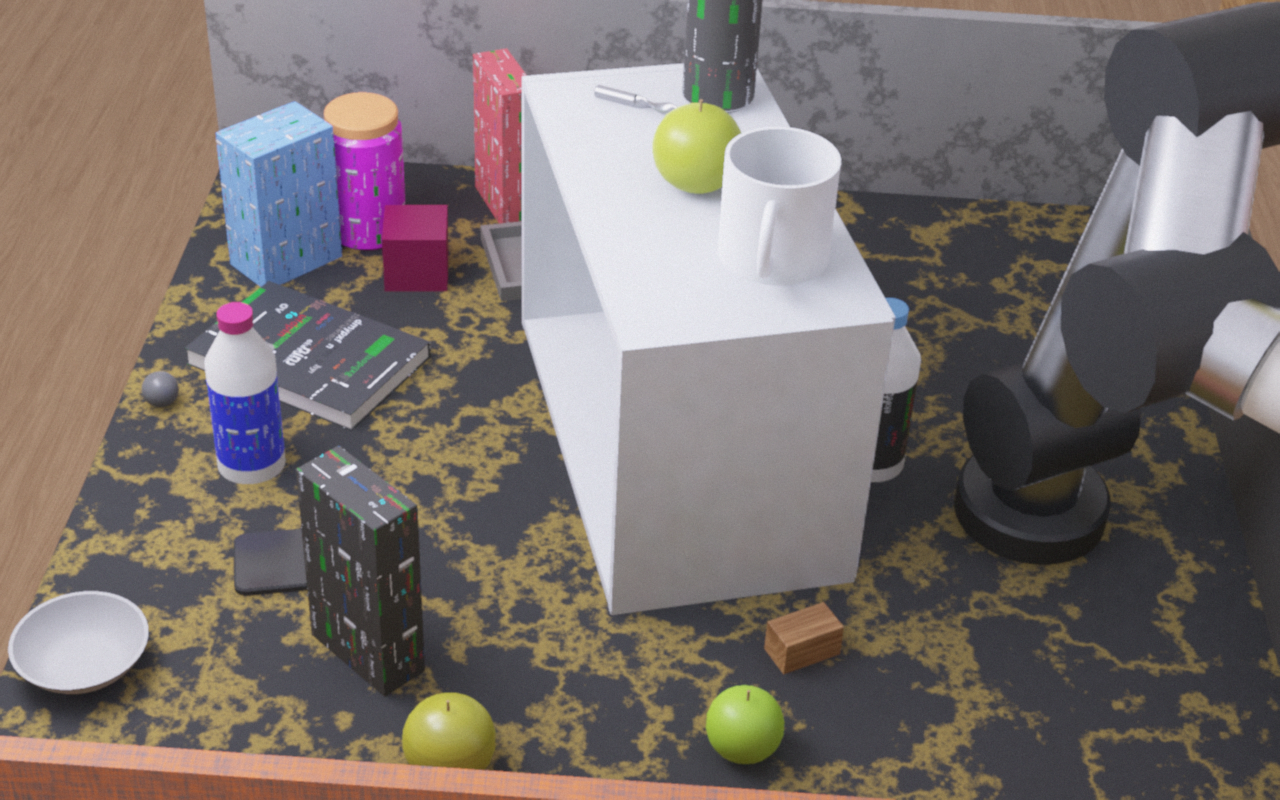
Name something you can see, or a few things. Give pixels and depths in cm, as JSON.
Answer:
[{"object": "jar", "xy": [366, 165], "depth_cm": 196.6}]

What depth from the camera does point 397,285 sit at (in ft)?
6.490

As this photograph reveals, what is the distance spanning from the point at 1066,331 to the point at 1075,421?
291 millimetres

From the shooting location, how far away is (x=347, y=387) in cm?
182.6

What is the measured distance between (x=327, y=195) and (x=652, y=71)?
1.272 feet

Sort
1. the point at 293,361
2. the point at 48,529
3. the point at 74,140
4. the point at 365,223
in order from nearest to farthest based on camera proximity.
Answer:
the point at 293,361 < the point at 365,223 < the point at 48,529 < the point at 74,140

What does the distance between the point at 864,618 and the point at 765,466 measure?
0.176 meters

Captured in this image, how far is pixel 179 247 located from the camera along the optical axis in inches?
133.29

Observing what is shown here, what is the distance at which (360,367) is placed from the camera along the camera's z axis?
1.850 meters

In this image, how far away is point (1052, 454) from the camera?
162.5cm

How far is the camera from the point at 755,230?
4.933 feet

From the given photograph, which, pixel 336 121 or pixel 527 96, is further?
pixel 336 121

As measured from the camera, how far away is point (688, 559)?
161.1 centimetres

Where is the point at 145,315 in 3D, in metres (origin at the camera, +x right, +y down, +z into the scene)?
(-0.827, -0.141, 3.227)

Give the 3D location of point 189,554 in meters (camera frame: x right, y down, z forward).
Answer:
(-0.390, 0.134, 1.669)

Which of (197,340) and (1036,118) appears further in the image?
(1036,118)

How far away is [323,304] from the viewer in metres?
1.927

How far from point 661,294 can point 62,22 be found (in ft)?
9.371
